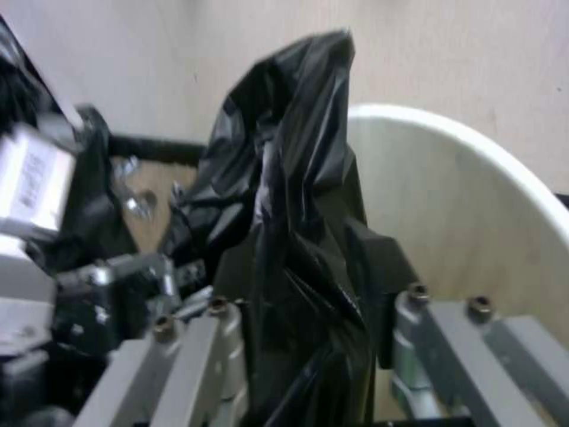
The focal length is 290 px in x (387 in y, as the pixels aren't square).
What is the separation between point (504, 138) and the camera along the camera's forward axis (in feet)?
1.32

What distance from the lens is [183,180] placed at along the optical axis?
2.010 ft

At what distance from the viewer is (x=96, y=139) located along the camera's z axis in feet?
2.04
